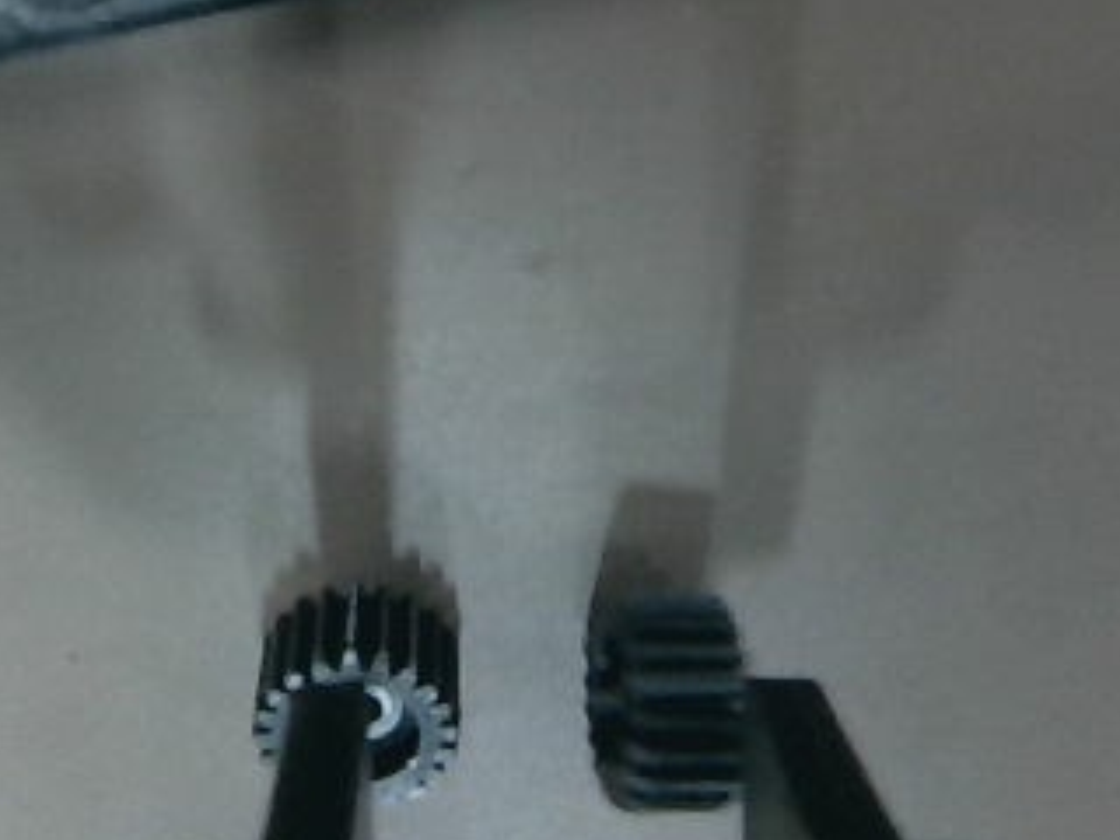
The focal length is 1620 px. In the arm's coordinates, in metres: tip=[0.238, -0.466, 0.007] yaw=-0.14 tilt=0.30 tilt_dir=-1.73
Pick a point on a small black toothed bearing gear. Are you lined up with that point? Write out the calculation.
Small black toothed bearing gear: pixel (666, 670)
Spot straight below the gripper: (542, 644)
Error right in the image ≈ 0.011 m
Error up in the image ≈ 0.010 m
Image right, in the arm's axes = (cos(yaw), sin(yaw)) = (cos(-0.14), sin(-0.14)) = (0.990, -0.140)
Image up, in the arm's axes = (-sin(yaw), cos(yaw)) = (0.140, 0.990)
Move = error right × image right + error up × image up = 0.011 × (0.990, -0.140) + 0.010 × (0.140, 0.990) = (0.012, 0.008) m
New position = tip + move = (0.238, -0.466) + (0.012, 0.008) = (0.250, -0.458) m
Distance to move = √(0.012² + 0.008²) = 0.014 m
Lined up (within 0.02 m)? 0.014 < 0.02, so yes
